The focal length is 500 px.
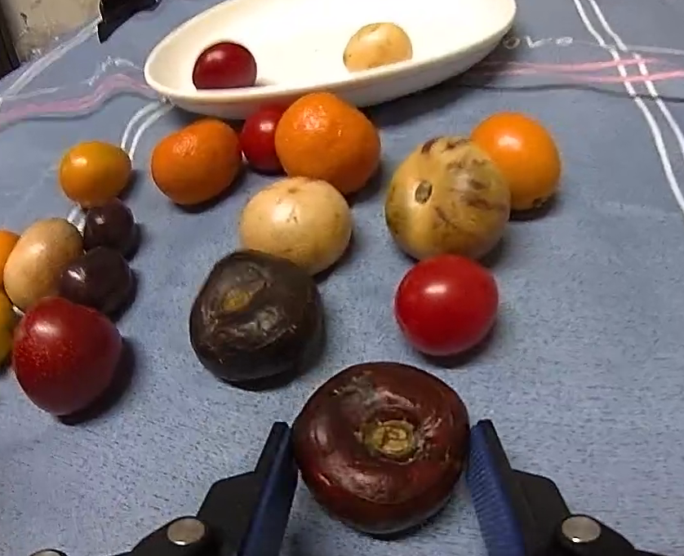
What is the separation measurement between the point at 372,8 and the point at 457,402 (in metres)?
0.356

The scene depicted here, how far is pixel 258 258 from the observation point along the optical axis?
0.167 metres

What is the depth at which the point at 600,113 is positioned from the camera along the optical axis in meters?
0.226

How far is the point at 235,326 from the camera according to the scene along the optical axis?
0.150 m

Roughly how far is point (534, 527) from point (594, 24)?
35.8 centimetres

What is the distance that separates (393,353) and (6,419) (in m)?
0.161

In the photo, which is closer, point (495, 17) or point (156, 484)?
point (156, 484)

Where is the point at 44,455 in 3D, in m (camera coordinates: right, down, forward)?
(-0.108, 0.061, 0.149)

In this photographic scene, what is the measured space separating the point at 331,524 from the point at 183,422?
0.061 m

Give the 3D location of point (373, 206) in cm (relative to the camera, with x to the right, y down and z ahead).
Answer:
(1.3, -3.0, 20.9)

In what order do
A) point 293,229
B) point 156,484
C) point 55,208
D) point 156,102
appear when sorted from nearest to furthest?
point 156,484 < point 293,229 < point 55,208 < point 156,102

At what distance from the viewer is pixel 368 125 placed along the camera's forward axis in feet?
0.662

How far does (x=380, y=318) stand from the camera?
168 millimetres

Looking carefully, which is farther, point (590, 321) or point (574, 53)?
point (574, 53)

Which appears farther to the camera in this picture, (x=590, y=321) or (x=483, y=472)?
(x=590, y=321)

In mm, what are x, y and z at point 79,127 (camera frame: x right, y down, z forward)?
(-207, -119, 345)

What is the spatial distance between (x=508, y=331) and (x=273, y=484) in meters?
0.095

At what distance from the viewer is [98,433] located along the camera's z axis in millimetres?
154

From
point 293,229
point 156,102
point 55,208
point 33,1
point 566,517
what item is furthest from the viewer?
point 33,1

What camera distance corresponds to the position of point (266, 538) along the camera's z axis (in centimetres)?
8.1

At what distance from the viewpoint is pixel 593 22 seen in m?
0.304

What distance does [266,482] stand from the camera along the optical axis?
3.58 inches

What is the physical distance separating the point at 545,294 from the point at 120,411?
0.153 m
